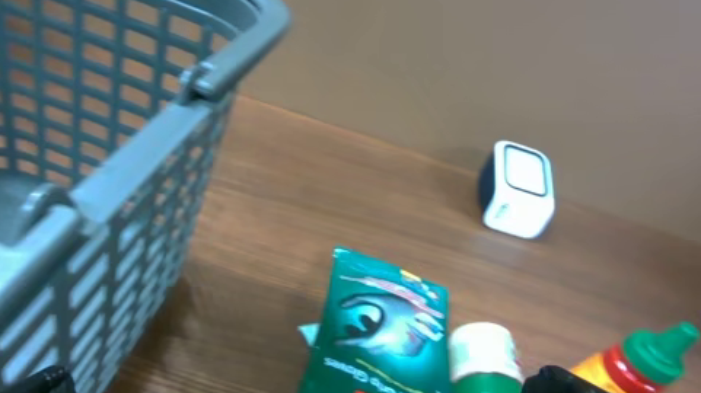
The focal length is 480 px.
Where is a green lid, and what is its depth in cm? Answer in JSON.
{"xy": [653, 351], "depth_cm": 34.8}
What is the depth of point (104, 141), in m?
0.417
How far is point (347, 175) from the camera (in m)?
0.692
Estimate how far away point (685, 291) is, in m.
0.709
